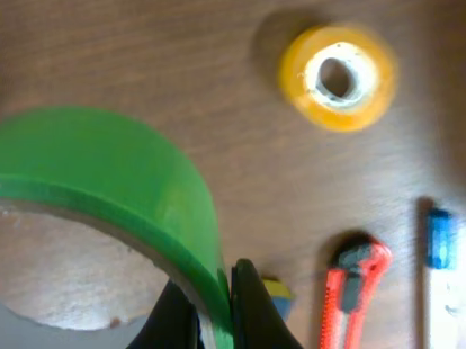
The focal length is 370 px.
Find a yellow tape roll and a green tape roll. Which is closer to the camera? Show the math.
Yellow tape roll: pixel (347, 112), depth ≈ 19.4 cm
Green tape roll: pixel (74, 159), depth ≈ 7.2 cm
Compare the depths: 7.2 < 19.4
Answer: green tape roll
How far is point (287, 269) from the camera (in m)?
0.242
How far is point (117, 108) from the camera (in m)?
0.202
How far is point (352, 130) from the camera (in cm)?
19.7
